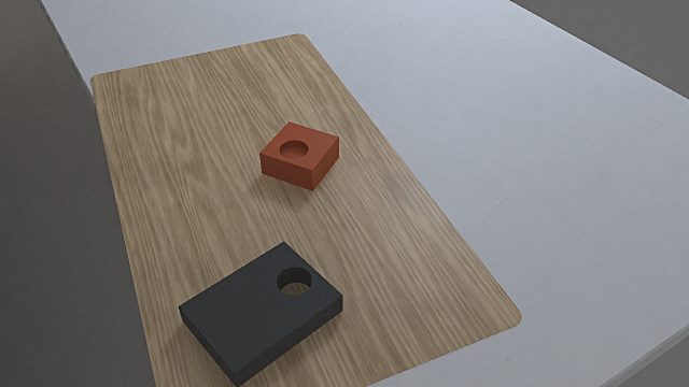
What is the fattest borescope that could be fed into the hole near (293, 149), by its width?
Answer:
3 cm
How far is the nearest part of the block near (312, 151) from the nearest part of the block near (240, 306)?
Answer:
9 cm
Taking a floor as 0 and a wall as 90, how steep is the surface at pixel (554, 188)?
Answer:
0°
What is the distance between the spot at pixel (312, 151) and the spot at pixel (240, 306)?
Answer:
20 cm
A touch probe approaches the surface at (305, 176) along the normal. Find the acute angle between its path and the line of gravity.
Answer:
90°
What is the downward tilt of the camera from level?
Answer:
44°
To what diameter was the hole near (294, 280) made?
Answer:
3 cm
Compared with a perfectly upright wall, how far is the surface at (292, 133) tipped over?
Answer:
90°
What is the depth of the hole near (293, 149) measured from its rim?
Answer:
1 cm
